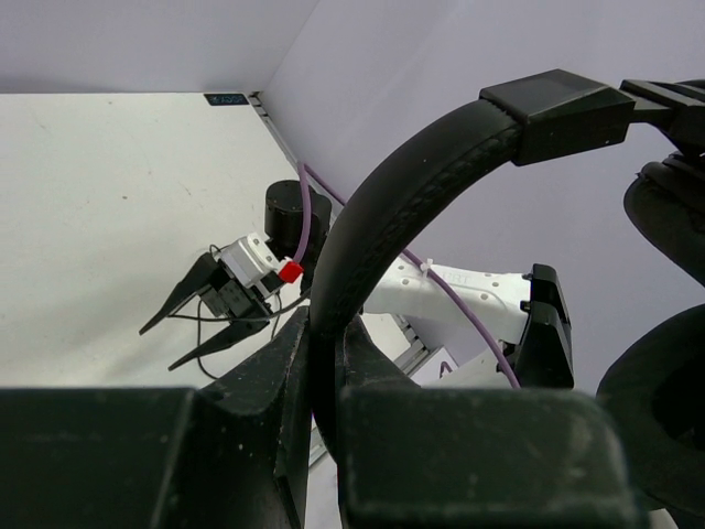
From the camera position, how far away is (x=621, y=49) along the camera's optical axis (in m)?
0.622

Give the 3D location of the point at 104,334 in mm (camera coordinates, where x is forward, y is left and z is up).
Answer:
(588, 329, -90)

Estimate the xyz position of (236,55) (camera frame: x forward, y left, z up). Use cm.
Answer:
(90.1, 22.7, 44.7)

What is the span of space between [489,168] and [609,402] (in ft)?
0.398

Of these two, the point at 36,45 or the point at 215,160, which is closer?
the point at 36,45

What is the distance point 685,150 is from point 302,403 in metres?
0.117

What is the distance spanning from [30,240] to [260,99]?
2.151 feet

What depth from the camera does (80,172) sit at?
67.9cm

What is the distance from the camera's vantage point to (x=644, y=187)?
118mm

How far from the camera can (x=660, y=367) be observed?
153 millimetres

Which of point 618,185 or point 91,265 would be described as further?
point 618,185

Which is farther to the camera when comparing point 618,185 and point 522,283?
point 618,185

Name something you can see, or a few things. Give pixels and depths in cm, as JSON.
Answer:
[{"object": "headband", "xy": [419, 165], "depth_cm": 9.8}]

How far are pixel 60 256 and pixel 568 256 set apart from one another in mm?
808

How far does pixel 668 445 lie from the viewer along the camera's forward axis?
0.483 feet

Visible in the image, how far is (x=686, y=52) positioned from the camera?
58.1 centimetres

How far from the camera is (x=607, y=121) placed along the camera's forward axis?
0.314 ft

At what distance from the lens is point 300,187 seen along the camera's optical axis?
18.95 inches
